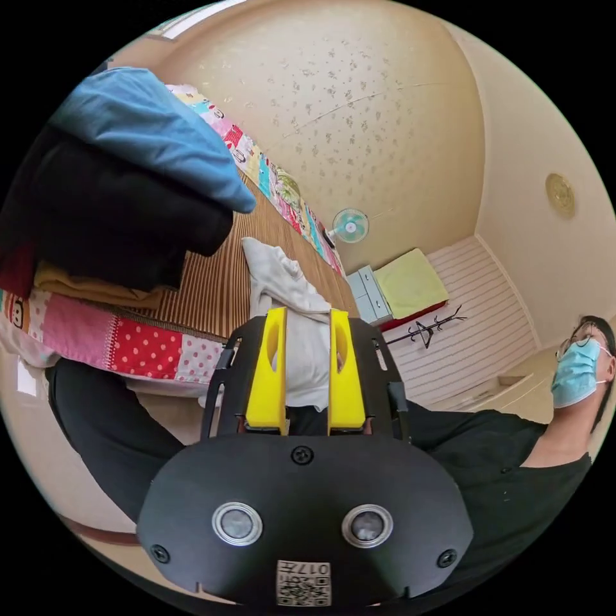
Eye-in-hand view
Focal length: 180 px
When the surface at (190, 303) and the striped bed mat at (212, 289) are compared by camera distance, the farther is the striped bed mat at (212, 289).
When the surface at (339, 186) and the surface at (402, 305) are compared by camera distance, the farther is the surface at (402, 305).
When the surface at (307, 175) and the surface at (160, 328) are compared by camera distance, the farther is the surface at (307, 175).
When the surface at (322, 178) and the surface at (446, 382) are compared by camera distance, the farther is the surface at (446, 382).
